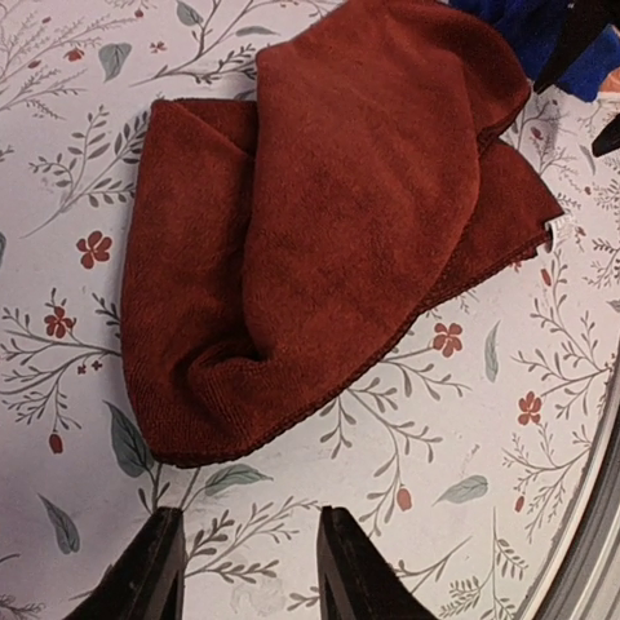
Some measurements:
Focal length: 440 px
(1) I need the distance from the fingertips to the royal blue towel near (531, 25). (Unit: cm) Round it.
Solution: 36 centimeters away.
